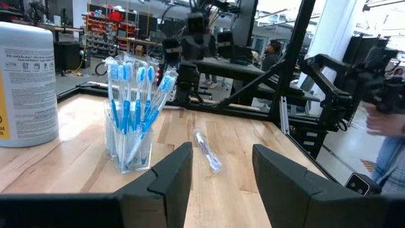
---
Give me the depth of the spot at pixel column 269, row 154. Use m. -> About 0.091 meters.
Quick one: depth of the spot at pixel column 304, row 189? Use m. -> About 0.061 meters.
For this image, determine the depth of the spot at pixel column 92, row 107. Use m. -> About 0.486 meters.
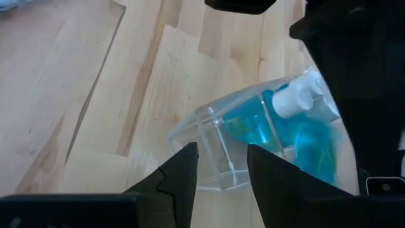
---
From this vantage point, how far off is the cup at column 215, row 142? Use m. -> About 0.218 meters.
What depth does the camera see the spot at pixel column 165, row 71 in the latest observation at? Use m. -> About 0.218 meters.
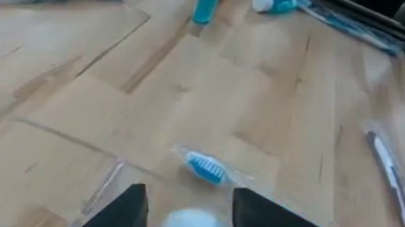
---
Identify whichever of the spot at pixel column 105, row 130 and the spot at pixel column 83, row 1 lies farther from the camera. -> The spot at pixel column 83, row 1.
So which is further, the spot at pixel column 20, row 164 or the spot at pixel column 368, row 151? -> The spot at pixel column 368, row 151.
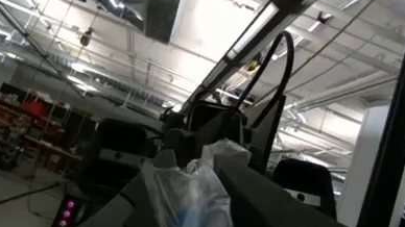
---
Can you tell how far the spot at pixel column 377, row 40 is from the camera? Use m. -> About 3.068 meters.
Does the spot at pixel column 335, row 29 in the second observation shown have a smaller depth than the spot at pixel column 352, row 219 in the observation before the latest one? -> Yes.
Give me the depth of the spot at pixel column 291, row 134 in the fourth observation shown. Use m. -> About 5.153 meters.
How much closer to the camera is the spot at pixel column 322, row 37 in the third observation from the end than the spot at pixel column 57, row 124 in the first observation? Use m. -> 0.258 meters.
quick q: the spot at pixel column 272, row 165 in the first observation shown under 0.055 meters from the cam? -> No.
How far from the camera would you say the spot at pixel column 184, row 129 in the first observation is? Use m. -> About 0.468 meters.
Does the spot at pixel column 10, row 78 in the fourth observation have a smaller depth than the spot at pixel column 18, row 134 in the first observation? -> No.
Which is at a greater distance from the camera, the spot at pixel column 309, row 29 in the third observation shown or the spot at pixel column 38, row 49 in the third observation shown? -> The spot at pixel column 309, row 29 in the third observation shown.
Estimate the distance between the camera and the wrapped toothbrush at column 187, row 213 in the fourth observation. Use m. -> About 0.081 meters.
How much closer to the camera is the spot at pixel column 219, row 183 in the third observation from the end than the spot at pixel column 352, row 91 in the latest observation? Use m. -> 3.482 meters.
